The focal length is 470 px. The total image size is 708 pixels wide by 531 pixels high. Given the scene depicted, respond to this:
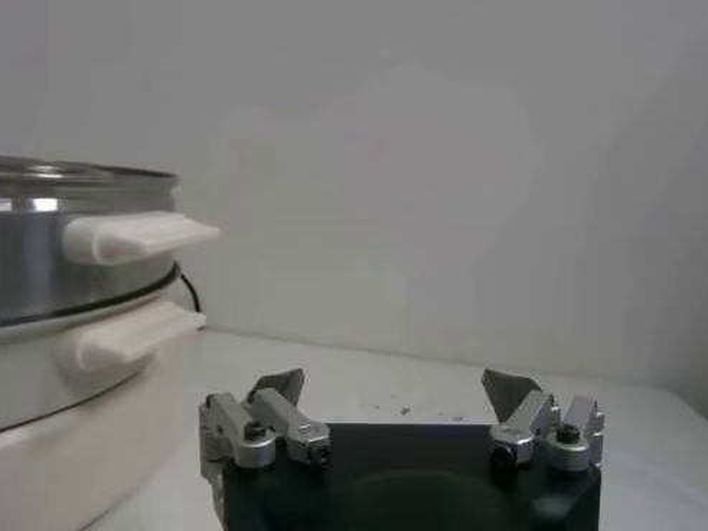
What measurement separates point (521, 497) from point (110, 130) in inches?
26.99

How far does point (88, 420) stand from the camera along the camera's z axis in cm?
28.6

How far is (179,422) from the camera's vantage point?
1.425 feet

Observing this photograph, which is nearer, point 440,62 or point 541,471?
point 541,471

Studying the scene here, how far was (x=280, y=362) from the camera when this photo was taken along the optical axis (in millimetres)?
582

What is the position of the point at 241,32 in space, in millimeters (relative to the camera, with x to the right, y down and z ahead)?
(-140, -291, 596)

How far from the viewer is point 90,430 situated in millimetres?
288

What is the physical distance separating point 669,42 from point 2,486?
696 mm

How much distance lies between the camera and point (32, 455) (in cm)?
25.8

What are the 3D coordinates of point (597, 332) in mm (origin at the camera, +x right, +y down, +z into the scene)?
(307, 84, 579)

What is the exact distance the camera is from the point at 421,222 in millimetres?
593

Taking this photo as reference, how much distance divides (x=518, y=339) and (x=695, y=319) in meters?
0.212

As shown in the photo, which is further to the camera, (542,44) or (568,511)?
(542,44)

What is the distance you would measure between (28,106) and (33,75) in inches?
1.63

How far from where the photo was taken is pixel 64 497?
279 millimetres

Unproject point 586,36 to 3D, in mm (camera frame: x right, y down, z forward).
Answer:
(264, -259, 523)

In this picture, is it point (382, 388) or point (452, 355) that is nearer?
point (382, 388)

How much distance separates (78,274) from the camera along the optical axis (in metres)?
0.259

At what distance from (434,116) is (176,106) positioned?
0.336 metres

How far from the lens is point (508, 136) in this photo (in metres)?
0.557

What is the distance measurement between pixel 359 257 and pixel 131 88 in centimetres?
37.5
